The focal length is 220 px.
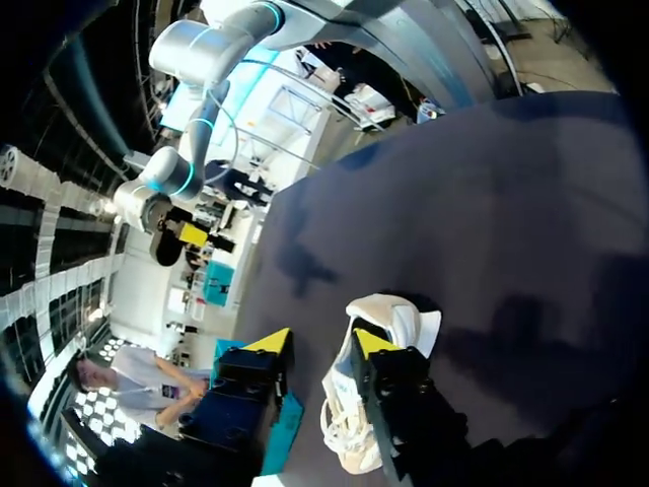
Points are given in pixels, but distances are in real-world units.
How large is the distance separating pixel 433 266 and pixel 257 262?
0.78 m

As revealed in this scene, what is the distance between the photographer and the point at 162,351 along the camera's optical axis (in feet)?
15.69

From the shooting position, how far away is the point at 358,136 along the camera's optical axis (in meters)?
2.06

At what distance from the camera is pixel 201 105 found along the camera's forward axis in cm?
48.5

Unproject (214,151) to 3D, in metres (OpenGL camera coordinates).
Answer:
(-2.257, 2.007, -3.724)

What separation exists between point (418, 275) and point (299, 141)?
132.22 inches

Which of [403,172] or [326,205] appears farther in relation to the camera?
[326,205]

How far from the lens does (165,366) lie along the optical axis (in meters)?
0.78

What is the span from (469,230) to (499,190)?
0.250 ft

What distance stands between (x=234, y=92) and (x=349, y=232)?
170.7 centimetres

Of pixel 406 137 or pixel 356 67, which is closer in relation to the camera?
pixel 406 137

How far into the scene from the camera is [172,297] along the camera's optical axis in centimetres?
519.5

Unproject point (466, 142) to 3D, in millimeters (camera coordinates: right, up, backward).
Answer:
(241, 177, -267)

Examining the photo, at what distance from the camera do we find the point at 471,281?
22.2cm

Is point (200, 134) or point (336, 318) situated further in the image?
point (200, 134)

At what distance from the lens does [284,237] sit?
0.74 m

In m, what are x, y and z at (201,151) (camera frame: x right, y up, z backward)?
(-0.346, 0.274, -0.493)

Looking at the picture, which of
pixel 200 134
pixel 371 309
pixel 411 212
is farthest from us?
pixel 200 134

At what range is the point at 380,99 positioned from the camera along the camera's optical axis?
169.4 cm

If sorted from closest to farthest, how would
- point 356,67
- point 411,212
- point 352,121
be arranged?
1. point 411,212
2. point 356,67
3. point 352,121

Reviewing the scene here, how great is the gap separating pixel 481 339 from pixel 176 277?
22.980 feet

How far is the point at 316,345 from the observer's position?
0.42 m

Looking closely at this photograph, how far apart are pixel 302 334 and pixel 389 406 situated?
0.45 m
